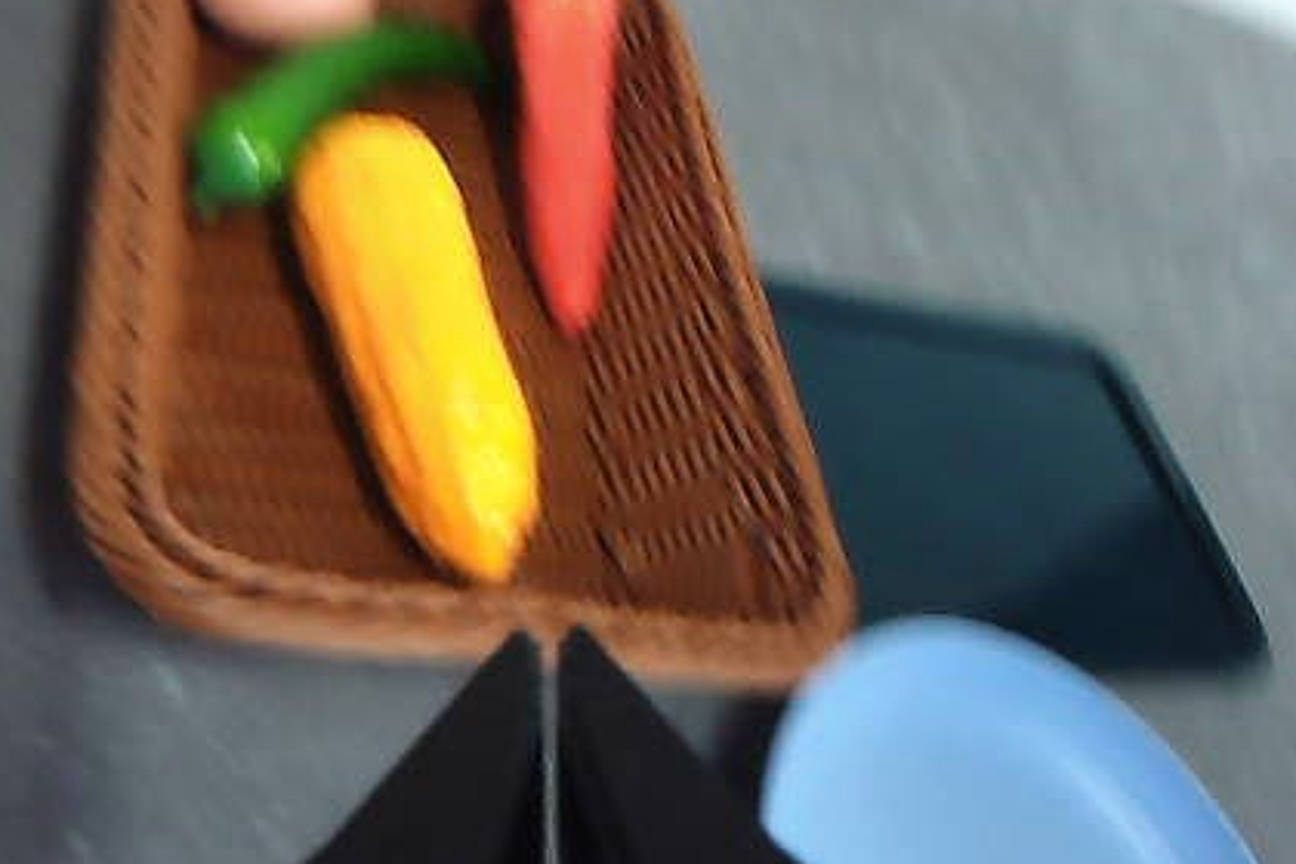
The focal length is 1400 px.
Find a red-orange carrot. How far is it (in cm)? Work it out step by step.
Position in the image: (566, 112)
Endpoints: (516, 128), (615, 128)
Size in pixels = 615 - 516 = 99 px
True size ≈ 3.3 cm
Distance = focal length × true size / size in pixels = 1400 × 3.3 / 99 = 46.7 cm
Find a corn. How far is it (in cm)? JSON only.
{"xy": [411, 337], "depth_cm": 35.2}
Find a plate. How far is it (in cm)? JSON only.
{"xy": [1053, 856], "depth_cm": 42.7}
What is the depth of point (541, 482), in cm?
40.2
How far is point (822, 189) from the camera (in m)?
0.60
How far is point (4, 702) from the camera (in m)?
0.30
